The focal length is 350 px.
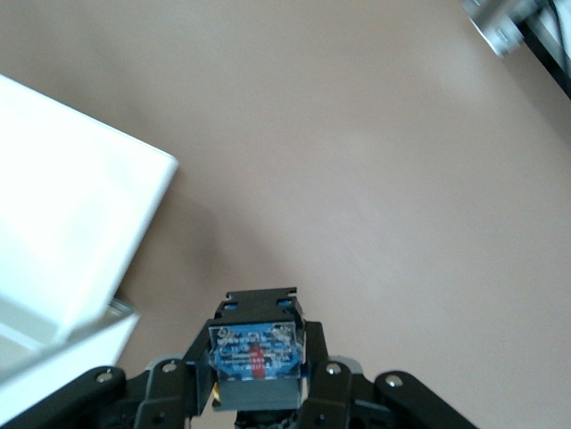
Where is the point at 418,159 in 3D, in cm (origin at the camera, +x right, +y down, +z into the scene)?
(16.3, -7.0, 42.9)

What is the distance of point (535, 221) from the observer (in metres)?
0.421

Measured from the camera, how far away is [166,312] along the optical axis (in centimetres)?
44.2

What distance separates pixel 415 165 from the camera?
0.429m

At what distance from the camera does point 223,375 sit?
0.135 metres

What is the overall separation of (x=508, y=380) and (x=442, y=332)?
98 millimetres

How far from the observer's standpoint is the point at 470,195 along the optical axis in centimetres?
42.5

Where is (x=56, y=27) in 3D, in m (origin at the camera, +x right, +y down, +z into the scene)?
(-0.306, -0.249, 0.453)

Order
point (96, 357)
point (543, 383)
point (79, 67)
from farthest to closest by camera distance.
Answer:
point (79, 67), point (543, 383), point (96, 357)

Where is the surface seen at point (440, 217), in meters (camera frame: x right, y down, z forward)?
(0.189, 0.002, 0.427)

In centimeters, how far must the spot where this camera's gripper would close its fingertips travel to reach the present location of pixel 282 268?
27.2

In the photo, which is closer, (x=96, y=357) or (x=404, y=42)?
(x=96, y=357)

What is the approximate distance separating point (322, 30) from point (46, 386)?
1.584 feet

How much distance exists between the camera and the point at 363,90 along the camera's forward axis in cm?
43.3

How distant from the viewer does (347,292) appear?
0.432 meters

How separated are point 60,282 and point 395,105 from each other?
457 millimetres

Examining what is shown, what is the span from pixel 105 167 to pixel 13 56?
0.737ft

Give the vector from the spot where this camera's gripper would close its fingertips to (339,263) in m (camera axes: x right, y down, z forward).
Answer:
(0.075, -0.001, 0.269)

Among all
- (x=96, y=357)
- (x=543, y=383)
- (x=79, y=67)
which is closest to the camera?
(x=96, y=357)

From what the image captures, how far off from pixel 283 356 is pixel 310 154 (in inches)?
13.05

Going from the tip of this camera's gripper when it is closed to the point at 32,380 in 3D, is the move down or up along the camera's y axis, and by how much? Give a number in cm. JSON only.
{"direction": "down", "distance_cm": 7.0}

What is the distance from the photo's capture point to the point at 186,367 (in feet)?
0.386

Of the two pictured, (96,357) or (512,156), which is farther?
(512,156)

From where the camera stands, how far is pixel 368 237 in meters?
0.431

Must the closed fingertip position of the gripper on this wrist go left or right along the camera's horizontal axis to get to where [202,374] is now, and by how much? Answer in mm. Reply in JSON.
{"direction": "left", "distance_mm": 20}

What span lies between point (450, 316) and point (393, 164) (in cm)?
20.1
